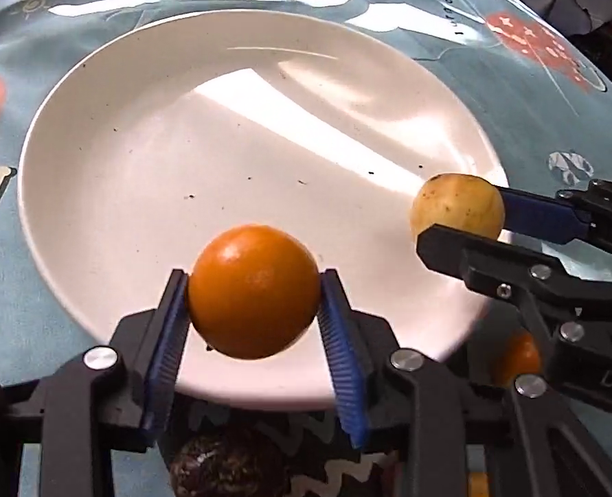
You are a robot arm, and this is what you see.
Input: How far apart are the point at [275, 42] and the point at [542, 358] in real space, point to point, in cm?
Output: Close to 26.1 centimetres.
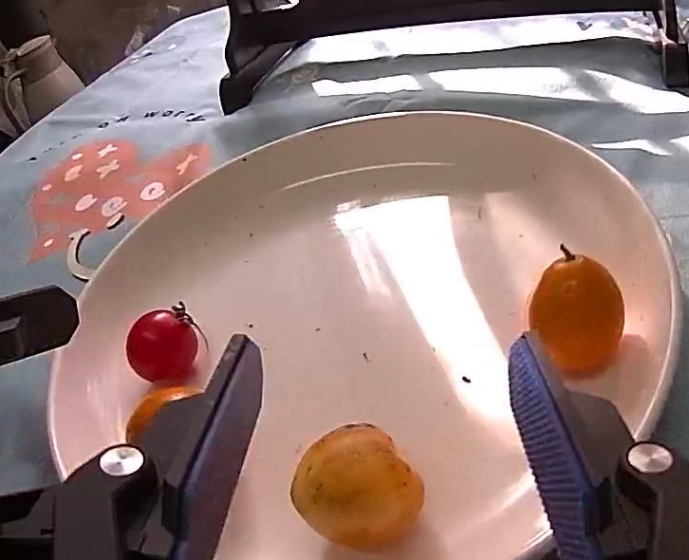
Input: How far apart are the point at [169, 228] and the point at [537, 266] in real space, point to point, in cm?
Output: Close to 18.7 centimetres.
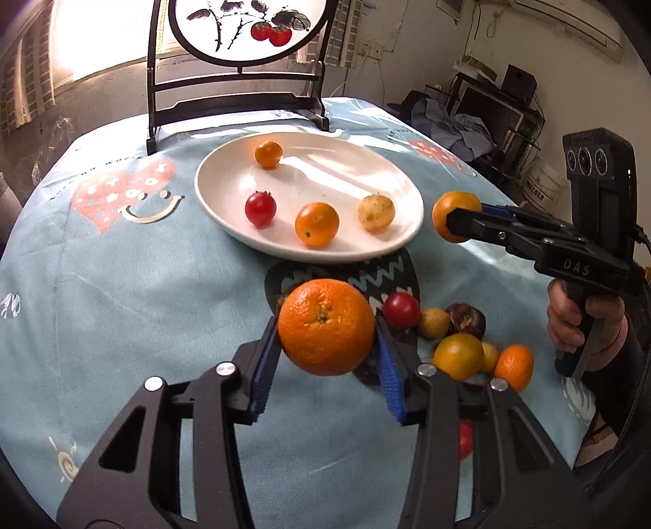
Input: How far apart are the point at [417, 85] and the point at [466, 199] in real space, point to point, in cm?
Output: Close to 155.0 centimetres.
